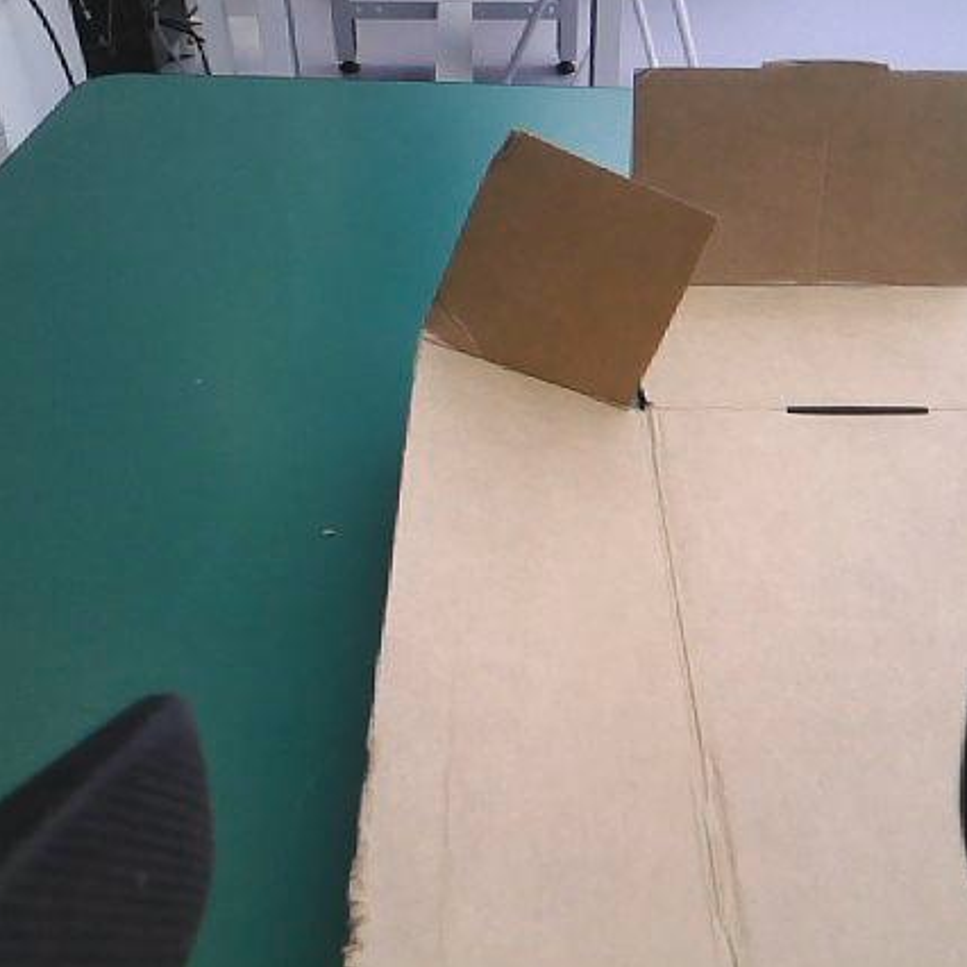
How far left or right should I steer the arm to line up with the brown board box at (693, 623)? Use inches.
1.6 in right

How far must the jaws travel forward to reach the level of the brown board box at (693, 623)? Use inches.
8.9 in

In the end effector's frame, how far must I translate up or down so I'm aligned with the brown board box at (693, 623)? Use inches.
4.2 in down

